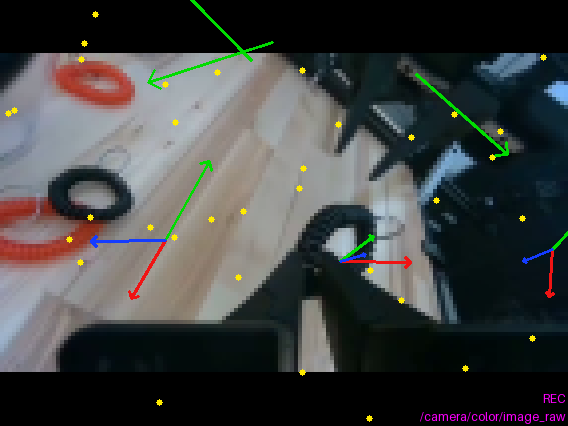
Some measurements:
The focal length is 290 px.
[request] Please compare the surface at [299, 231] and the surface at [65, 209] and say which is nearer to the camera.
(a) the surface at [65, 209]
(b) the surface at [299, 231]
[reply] a
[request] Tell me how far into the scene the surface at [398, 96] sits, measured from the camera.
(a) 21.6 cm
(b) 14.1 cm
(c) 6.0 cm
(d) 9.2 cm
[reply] a
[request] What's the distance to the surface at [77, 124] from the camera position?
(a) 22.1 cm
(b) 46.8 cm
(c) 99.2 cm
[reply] a
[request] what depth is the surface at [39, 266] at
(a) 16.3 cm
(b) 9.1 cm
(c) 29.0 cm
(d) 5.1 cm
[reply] a
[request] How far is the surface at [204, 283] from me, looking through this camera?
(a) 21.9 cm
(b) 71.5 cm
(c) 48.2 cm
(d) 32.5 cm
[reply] a
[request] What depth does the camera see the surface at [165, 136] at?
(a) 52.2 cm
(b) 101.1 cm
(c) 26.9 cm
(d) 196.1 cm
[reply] c
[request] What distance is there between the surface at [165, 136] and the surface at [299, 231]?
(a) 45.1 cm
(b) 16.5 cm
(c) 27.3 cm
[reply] b
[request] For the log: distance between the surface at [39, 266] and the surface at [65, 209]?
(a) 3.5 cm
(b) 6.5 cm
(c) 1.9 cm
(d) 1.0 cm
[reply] a
